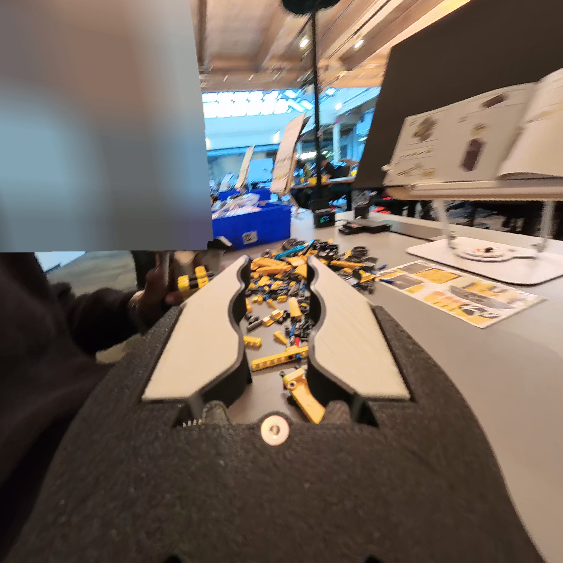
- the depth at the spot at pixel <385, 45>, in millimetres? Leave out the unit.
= 4985
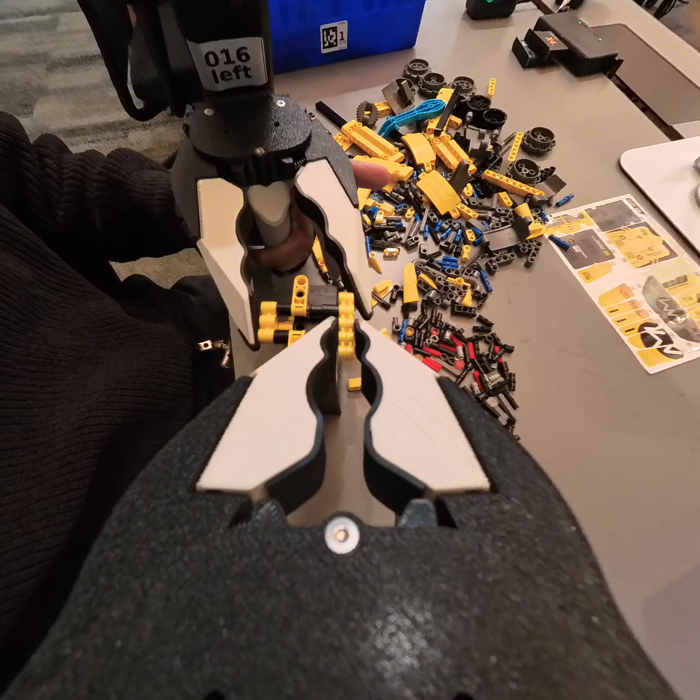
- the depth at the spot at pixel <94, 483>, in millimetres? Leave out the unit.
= 208
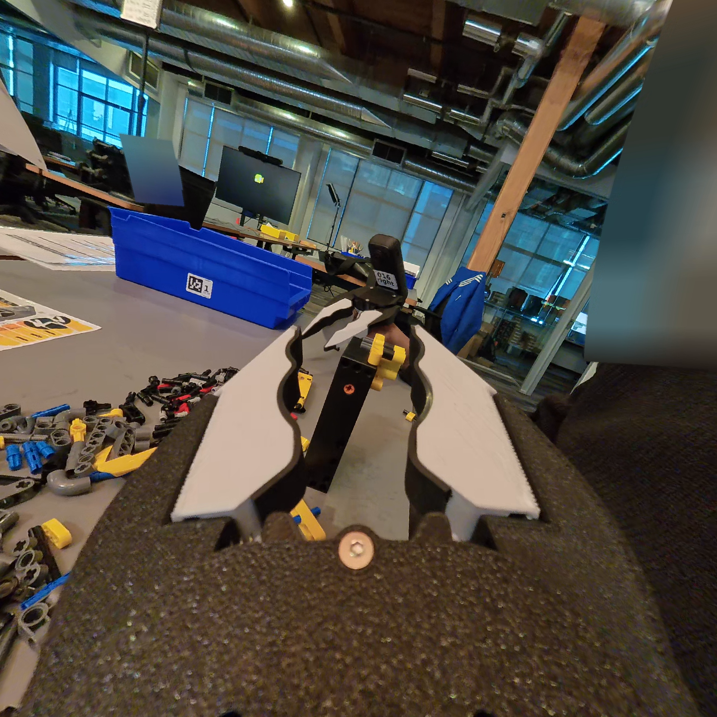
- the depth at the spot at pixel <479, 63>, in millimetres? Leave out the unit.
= 3284
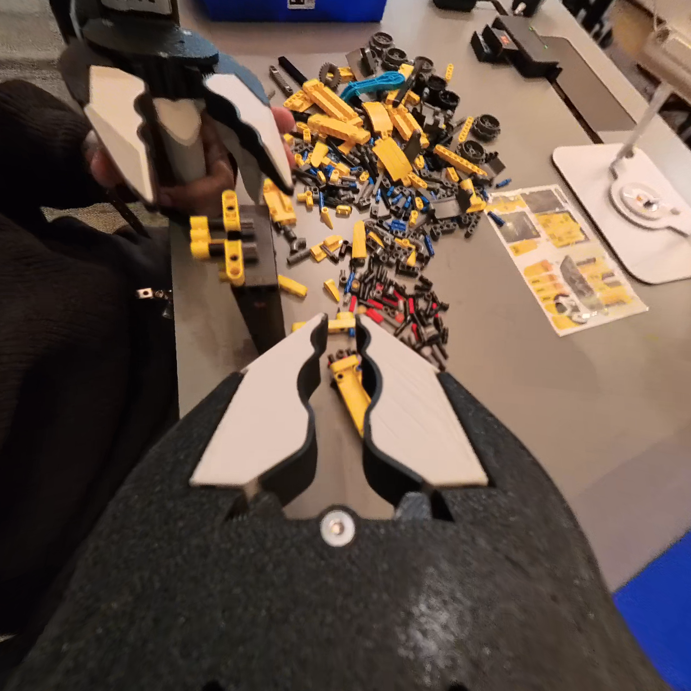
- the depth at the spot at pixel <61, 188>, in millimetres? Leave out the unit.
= 289
